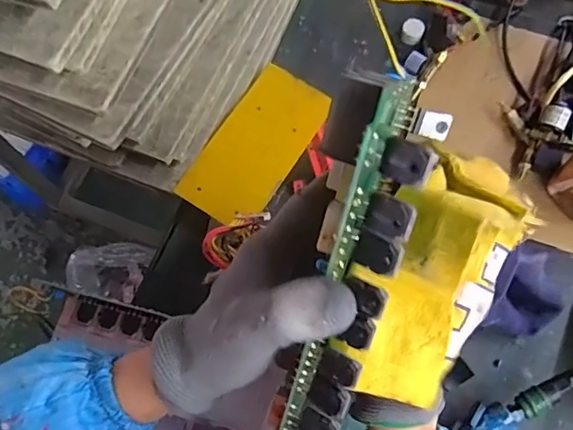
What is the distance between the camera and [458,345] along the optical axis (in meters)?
0.28

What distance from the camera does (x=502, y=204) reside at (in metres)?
0.27

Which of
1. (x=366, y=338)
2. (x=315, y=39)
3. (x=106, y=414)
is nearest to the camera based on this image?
(x=366, y=338)

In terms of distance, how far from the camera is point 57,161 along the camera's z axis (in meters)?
1.42

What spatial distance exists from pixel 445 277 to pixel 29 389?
8.84 inches

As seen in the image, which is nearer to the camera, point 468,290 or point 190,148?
point 468,290

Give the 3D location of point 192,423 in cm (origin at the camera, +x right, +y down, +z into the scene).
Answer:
(-8.5, 19.1, 44.7)

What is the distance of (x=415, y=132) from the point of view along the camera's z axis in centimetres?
31.0

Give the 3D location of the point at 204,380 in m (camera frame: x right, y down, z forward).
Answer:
(-0.043, 0.088, 0.261)

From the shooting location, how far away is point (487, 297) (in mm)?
284

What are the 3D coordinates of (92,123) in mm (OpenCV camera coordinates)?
(-159, -72, 435)

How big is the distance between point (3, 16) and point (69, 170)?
104.2 centimetres

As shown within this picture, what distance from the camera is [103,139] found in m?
0.43

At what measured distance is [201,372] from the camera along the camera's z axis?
0.848 feet

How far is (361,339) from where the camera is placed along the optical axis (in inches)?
8.82

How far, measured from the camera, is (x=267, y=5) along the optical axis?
70.9 centimetres

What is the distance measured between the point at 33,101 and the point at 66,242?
1129 millimetres

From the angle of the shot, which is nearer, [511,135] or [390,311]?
[390,311]

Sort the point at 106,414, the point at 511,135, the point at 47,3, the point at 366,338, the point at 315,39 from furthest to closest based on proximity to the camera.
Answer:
the point at 315,39, the point at 511,135, the point at 47,3, the point at 106,414, the point at 366,338

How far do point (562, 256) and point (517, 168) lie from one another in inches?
4.74

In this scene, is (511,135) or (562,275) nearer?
(562,275)

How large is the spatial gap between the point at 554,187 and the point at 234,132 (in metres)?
0.39

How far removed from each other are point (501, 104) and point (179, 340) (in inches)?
22.22
